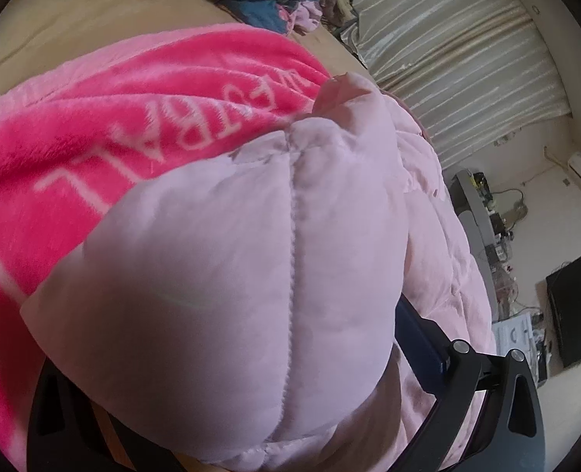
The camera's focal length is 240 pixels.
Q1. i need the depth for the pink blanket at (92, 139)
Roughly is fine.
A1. about 9 cm

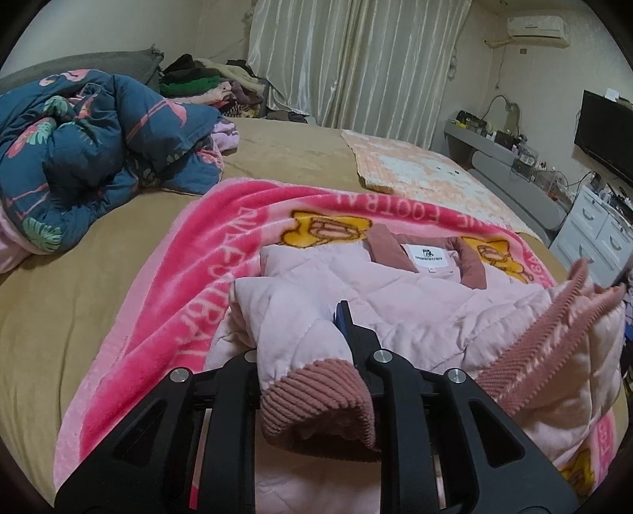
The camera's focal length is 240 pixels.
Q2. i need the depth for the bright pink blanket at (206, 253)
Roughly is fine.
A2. about 35 cm

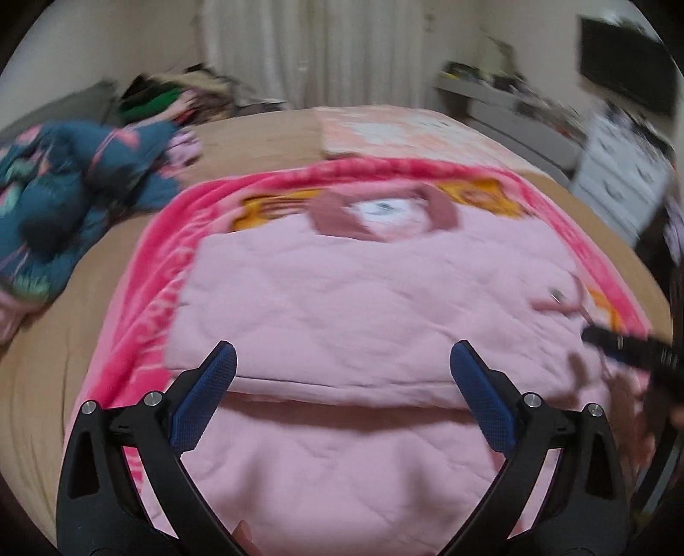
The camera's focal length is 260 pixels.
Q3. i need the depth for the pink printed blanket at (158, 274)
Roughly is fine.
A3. about 33 cm

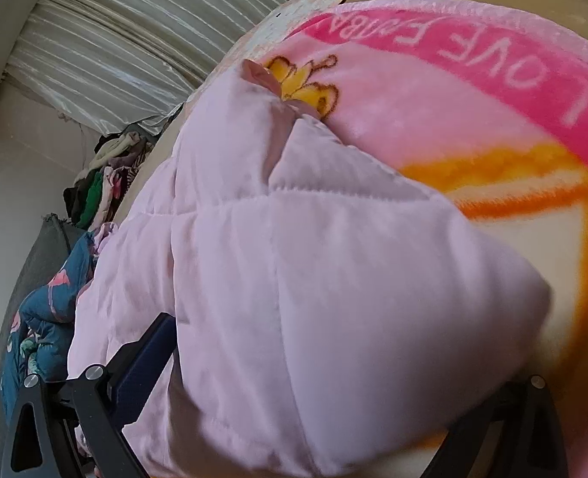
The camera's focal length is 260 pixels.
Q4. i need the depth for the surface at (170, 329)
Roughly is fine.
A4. about 10 cm

